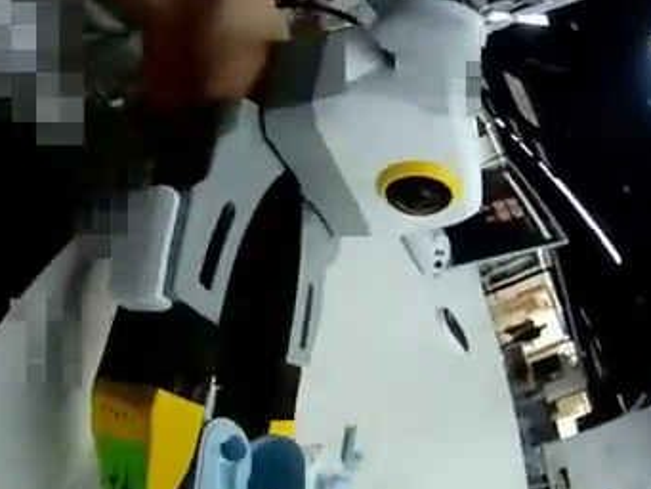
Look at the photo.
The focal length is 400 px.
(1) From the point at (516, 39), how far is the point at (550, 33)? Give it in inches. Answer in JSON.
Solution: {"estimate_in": 30.4}
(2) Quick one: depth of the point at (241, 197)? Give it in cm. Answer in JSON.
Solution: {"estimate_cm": 11.8}
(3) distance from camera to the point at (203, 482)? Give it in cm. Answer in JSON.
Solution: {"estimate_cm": 9.2}
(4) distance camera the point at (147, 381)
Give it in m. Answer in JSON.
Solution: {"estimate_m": 0.090}
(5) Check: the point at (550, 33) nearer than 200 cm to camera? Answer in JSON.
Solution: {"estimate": false}
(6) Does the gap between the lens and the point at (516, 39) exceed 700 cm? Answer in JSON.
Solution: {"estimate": false}
